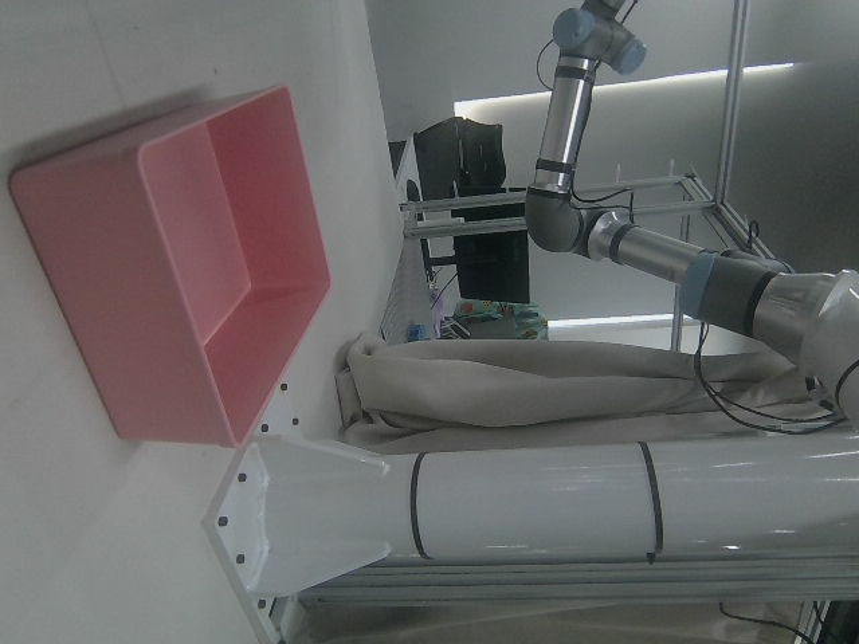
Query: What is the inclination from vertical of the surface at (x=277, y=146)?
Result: 1 deg
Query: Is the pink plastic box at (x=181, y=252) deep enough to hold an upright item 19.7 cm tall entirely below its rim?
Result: No
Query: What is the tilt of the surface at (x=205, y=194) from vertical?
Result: 90 deg
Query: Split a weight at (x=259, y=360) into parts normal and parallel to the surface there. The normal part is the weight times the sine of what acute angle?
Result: 1 deg
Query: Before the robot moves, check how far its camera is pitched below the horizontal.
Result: 8 deg
